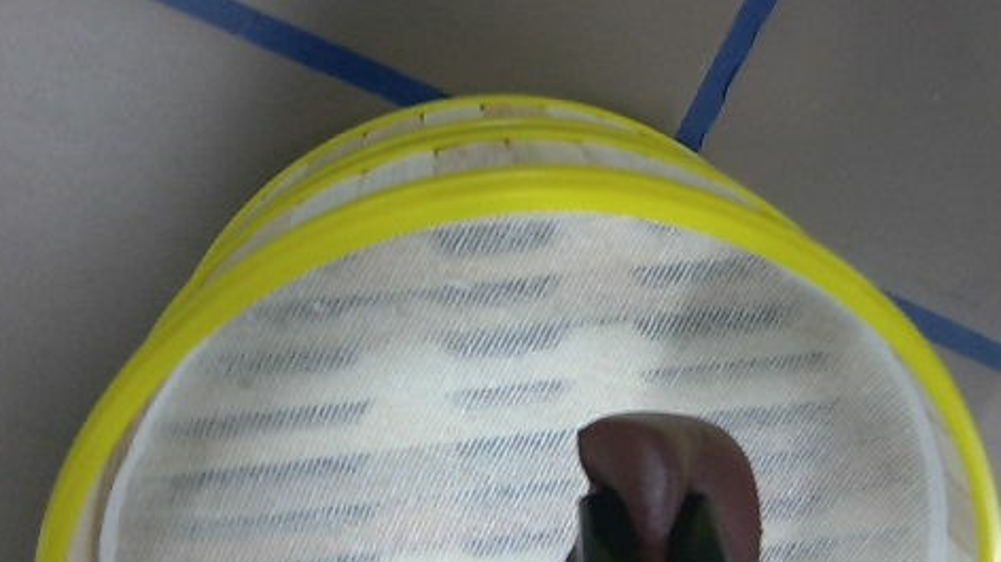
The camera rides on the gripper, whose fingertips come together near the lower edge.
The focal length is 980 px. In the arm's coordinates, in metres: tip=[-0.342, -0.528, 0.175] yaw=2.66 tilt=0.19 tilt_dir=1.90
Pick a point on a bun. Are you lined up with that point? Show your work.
Bun: pixel (673, 486)
Spot straight below the gripper: (569, 353)
Offset right in the picture ≈ 0.004 m
Offset up in the picture ≈ 0.017 m (as if seen from straight overhead; perspective puts the point's pixel below the landing spot)
Picture right, in the arm's axes = (cos(yaw), sin(yaw)) = (cos(2.66), sin(2.66)) = (-0.886, 0.463)
Picture up, in the arm's axes = (-sin(yaw), cos(yaw)) = (-0.463, -0.886)
Move = offset right × picture right + offset up × picture up = 0.004 × (-0.886, 0.463) + 0.017 × (-0.463, -0.886) = (-0.011, -0.013) m
Goal = tip + move = (-0.342, -0.528) + (-0.011, -0.013) = (-0.353, -0.541) m
Distance to move = √((-0.011)² + (-0.013)²) = 0.017 m
Lined up (within 0.02 m)? 0.017 < 0.02, so yes
